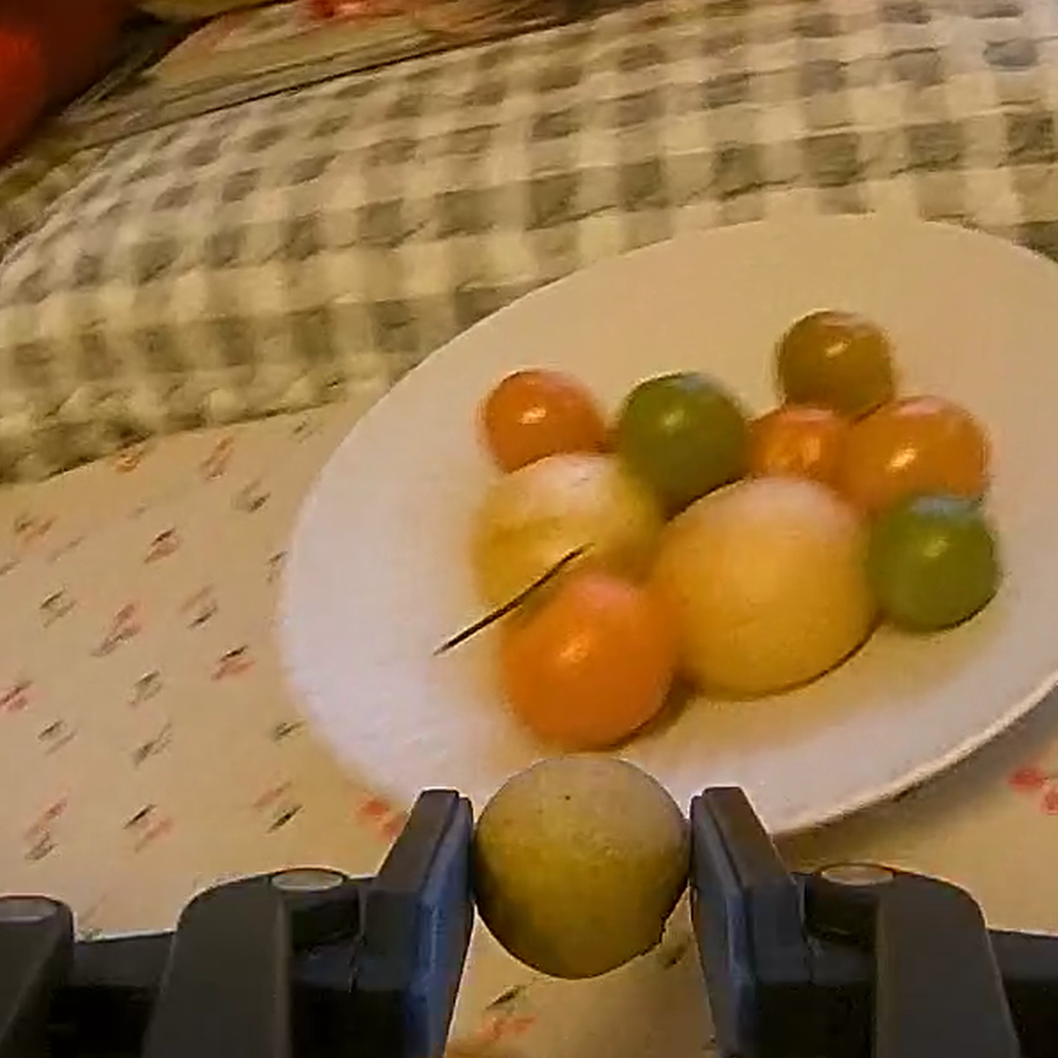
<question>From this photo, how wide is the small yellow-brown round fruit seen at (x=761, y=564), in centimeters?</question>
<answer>4.2 cm.</answer>
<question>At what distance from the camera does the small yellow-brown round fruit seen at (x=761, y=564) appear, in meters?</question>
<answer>0.268 m.</answer>
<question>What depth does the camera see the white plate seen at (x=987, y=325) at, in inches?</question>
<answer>12.6 in.</answer>
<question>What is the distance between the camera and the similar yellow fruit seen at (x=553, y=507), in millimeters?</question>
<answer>298 mm.</answer>
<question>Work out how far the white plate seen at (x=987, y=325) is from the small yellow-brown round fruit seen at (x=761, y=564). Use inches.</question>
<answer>4.0 in.</answer>
